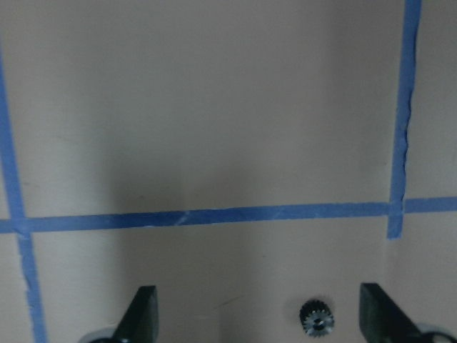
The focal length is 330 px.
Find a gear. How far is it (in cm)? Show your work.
Location: (316, 317)
Endpoints: (302, 325), (330, 311)
Size in pixels = √((330 - 302)² + (325 - 311)²) = 31 px
Real size ≈ 2.1 cm
Depth = focal length · real size / size in pixels = 330 · 2.1 / 31 = 22.4 cm
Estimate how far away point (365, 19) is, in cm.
19.2
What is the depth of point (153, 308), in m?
0.139
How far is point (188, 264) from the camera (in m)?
0.221
